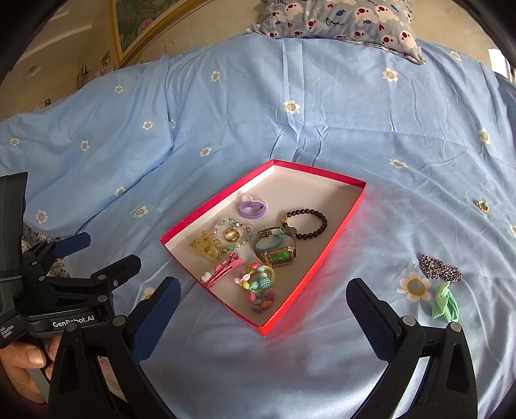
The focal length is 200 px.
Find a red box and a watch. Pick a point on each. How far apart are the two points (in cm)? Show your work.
Red box: pixel (291, 187), depth ≈ 37.3 cm
Watch: pixel (283, 255), depth ≈ 23.3 cm
Offset in the image plane ≈ 11.0 cm
Depth offset = 37.3 - 23.3 = 14.0 cm
Straight-line distance = √(offset in the image plane² + depth offset²) = √(11.0² + 14.0²) = 17.8 cm
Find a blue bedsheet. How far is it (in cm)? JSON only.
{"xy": [233, 106], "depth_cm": 58.0}
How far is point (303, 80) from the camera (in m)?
0.469
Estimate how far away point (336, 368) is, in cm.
12.4
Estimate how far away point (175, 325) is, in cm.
19.3
